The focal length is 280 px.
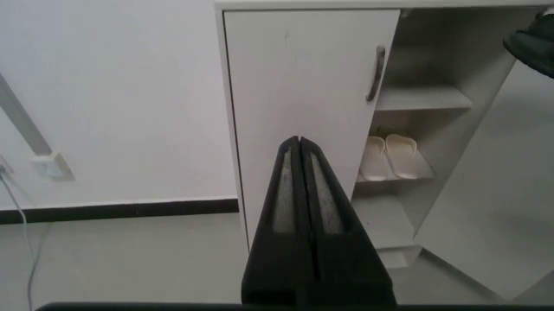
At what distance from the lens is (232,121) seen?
0.437 metres

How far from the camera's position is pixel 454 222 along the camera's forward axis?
65.2cm

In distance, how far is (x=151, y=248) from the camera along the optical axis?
2.934 feet

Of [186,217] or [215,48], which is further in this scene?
[186,217]

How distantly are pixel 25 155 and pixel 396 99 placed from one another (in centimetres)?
96.9

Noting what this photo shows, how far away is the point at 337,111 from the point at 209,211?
2.175ft

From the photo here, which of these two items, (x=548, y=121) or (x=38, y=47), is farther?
(x=38, y=47)

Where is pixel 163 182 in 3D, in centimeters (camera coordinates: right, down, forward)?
(-35.0, 7.4, 88.6)

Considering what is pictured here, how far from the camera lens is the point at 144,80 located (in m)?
0.671

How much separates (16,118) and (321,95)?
29.65 inches

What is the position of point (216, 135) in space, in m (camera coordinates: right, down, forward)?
(-0.161, -0.066, 0.785)

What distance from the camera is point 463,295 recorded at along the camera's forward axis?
80.9cm

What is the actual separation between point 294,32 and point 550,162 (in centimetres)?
48.4

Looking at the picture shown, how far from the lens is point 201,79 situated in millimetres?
677

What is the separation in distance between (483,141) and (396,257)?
1.569 ft

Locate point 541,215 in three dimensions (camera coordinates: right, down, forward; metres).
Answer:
(0.494, 0.105, 0.521)

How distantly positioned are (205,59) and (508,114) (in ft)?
1.978

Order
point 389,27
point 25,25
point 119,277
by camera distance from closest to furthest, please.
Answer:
point 389,27 < point 25,25 < point 119,277

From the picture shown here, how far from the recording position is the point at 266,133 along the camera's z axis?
467 millimetres

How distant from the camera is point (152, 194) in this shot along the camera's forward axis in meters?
0.915

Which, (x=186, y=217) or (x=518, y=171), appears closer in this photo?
(x=518, y=171)

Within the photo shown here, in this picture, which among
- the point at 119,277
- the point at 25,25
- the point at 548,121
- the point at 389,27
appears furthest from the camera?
the point at 119,277

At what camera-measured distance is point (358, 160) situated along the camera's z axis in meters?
0.531
